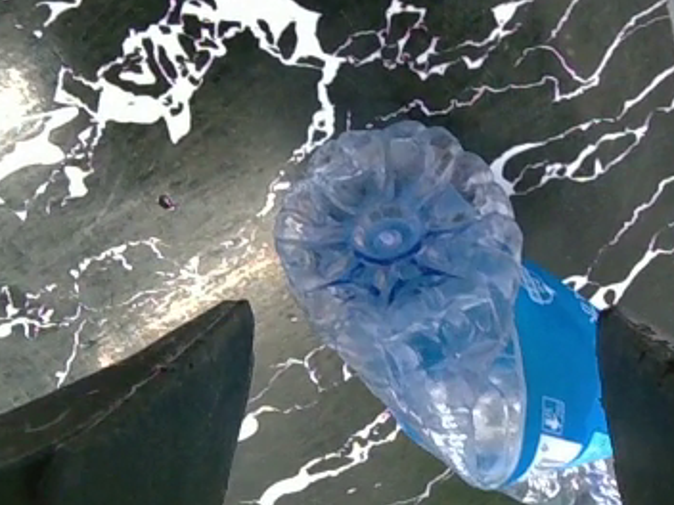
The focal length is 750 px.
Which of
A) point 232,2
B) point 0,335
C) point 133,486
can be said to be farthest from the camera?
point 0,335

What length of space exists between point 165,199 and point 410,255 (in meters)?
0.070

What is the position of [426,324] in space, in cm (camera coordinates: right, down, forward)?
(1.7, 1.3, 13.7)

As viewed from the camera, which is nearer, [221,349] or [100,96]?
[221,349]

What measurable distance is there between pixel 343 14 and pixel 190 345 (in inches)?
3.34

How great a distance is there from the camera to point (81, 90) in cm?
16.2

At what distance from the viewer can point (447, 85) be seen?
18.1cm

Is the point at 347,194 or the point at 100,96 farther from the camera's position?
the point at 100,96

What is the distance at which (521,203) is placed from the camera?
20.8 centimetres

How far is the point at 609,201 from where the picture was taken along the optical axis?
21.6 centimetres

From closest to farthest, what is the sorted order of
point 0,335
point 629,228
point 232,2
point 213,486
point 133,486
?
point 133,486 < point 213,486 < point 232,2 < point 0,335 < point 629,228

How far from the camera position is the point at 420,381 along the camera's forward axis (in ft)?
0.455

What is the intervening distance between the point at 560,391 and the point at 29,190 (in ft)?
0.401

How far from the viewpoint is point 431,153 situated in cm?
14.4

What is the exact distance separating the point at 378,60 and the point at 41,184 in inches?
3.15

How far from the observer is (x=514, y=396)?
143 millimetres

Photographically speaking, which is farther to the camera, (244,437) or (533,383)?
(244,437)

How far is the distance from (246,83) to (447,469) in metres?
0.163

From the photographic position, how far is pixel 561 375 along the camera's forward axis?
15.2 cm

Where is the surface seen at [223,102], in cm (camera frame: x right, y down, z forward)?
(-2.5, -3.4, 17.1)

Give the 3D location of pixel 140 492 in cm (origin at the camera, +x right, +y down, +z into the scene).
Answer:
(-2.4, 3.0, 9.8)

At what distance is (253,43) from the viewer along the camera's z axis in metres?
0.165

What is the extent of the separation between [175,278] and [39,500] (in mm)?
121
